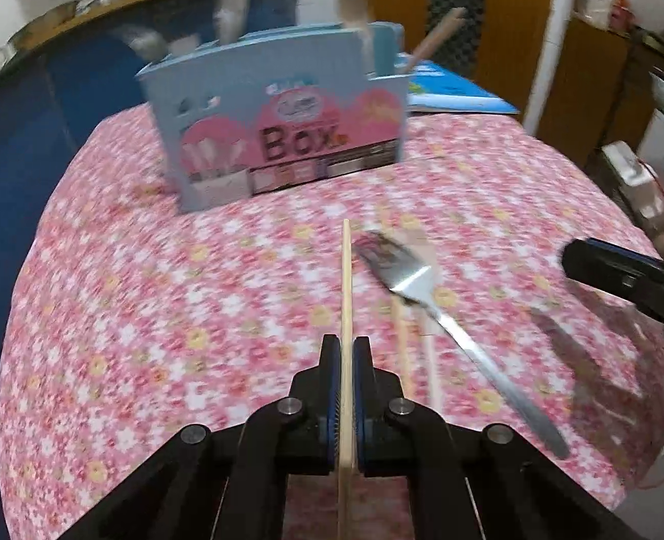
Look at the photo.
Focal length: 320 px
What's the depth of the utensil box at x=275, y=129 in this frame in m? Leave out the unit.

0.191

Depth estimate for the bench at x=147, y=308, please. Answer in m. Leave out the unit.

0.165

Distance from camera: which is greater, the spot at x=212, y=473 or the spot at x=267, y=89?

spot at x=267, y=89

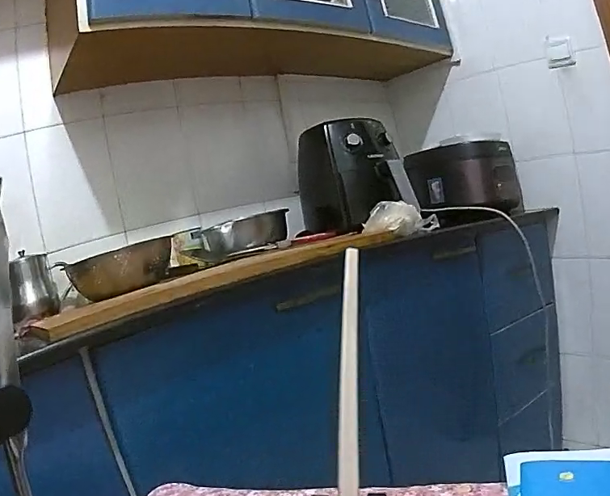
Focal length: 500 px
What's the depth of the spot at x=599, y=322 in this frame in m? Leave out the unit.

1.245

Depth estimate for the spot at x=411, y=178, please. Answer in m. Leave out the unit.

1.362

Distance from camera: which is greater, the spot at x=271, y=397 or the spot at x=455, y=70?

spot at x=455, y=70

